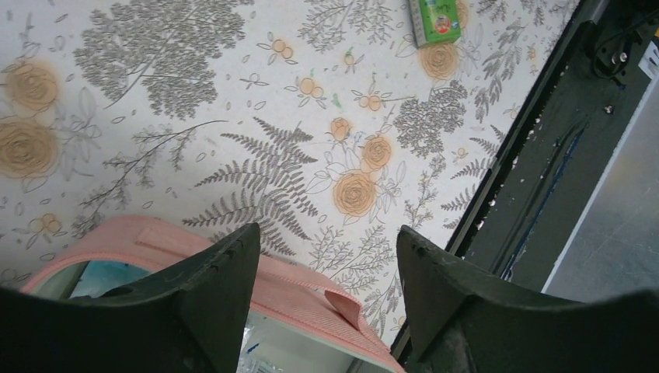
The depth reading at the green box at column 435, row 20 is 27.8 centimeters.
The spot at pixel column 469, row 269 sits 9.5 centimeters from the camera.
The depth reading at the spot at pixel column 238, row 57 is 25.1 centimeters.
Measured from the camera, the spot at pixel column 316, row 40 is 26.7 centimeters away.
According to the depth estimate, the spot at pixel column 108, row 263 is 22.2 centimeters from the camera.
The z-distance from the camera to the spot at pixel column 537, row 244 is 36.5 centimeters.
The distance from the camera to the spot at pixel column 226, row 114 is 25.3 centimeters.
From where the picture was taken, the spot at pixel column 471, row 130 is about 32.4 centimeters away.
